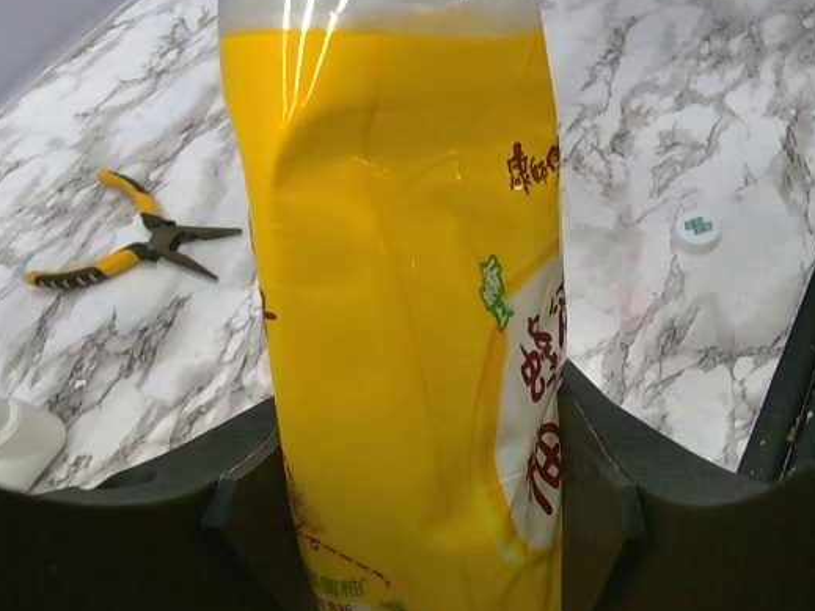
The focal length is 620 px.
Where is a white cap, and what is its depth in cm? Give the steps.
Pixel: (696, 228)
Edges: (674, 230), (719, 230)
Apparent span = 719 - 674 = 45 px
Physical span ~ 2.9 cm
Depth = focal length * physical span / apparent span = 620 * 2.9 / 45 = 40.0 cm
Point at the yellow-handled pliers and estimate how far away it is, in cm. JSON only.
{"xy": [168, 236], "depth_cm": 46.5}
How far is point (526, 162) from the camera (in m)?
0.088
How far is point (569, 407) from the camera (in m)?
0.105
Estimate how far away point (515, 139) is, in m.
0.086
